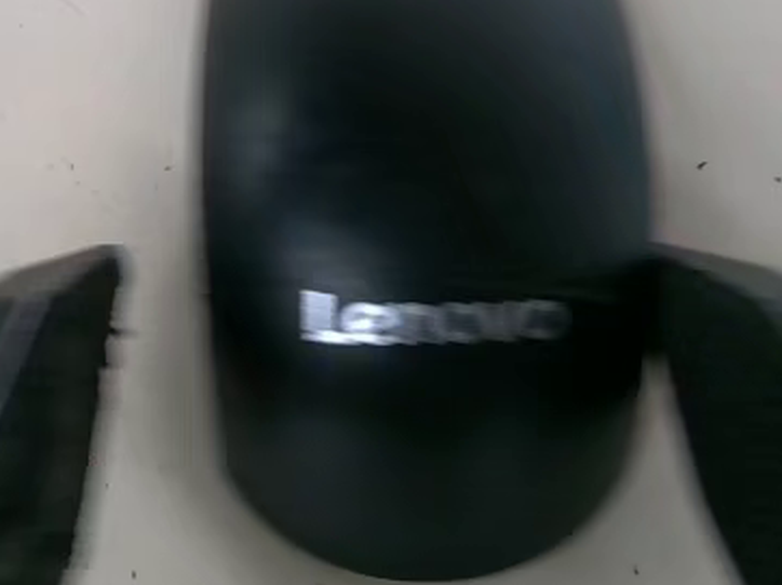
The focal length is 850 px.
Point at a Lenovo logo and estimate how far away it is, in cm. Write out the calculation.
Pixel: (515, 320)
Edges: (300, 317), (570, 327)
Apparent size = sqrt((570 - 300)^2 + (327 - 317)^2) = 270 px
Real size: about 2.9 cm
Distance = focal length * real size / apparent size = 850 * 2.9 / 270 = 9.1 cm
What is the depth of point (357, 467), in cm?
8.9
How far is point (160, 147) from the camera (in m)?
0.123
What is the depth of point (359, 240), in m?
0.091
